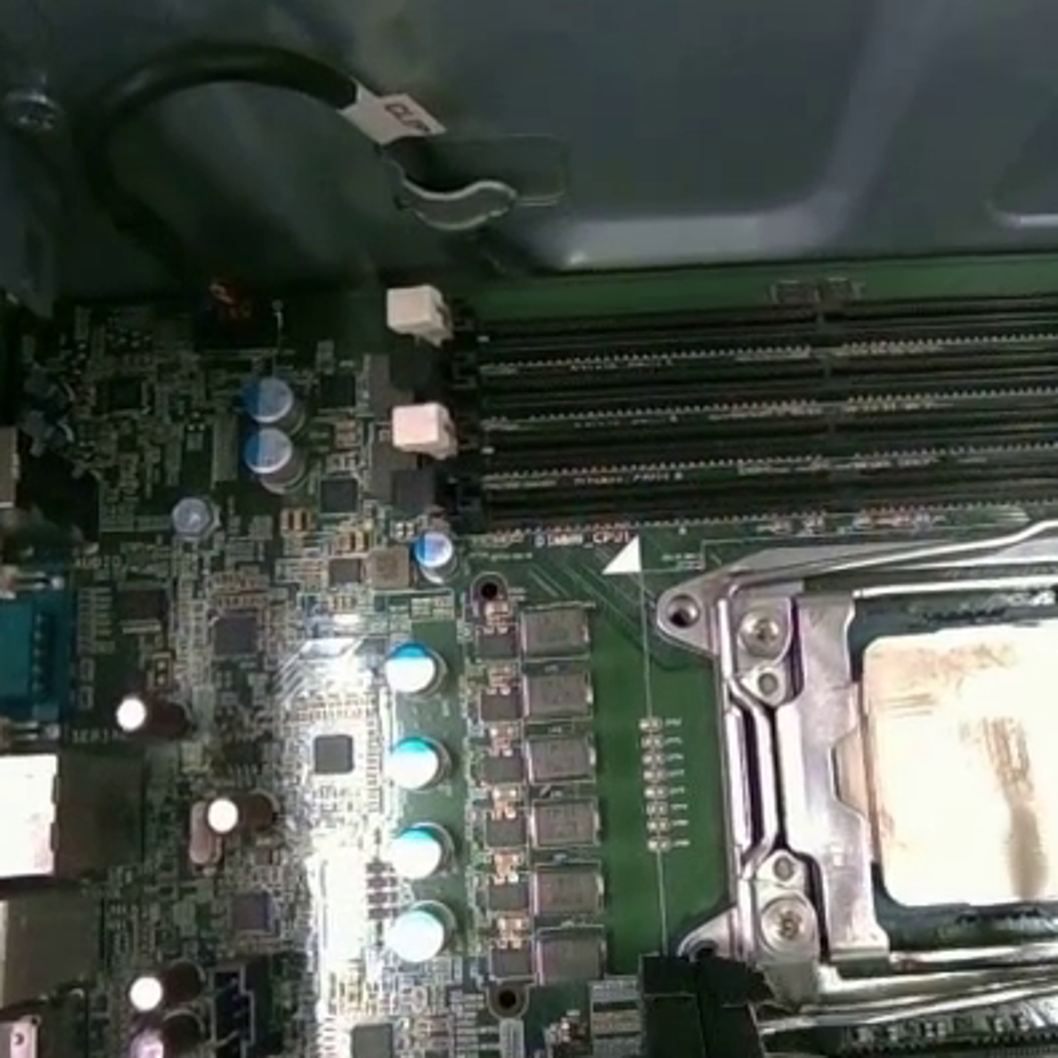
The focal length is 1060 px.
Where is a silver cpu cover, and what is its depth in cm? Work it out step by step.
Position in the image: (984, 781)
Endpoints: (960, 544), (1004, 996)
Apparent size = √((1004 − 960)² + (996 − 544)²) = 454 px
Real size ≈ 7.3 cm
Depth = focal length × real size ÷ apparent size = 1060 × 7.3 ÷ 454 = 17.0 cm
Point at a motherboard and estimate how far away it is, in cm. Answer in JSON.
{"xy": [503, 642], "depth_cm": 17.7}
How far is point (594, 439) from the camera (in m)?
0.181
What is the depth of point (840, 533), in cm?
18.1
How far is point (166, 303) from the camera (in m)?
0.188
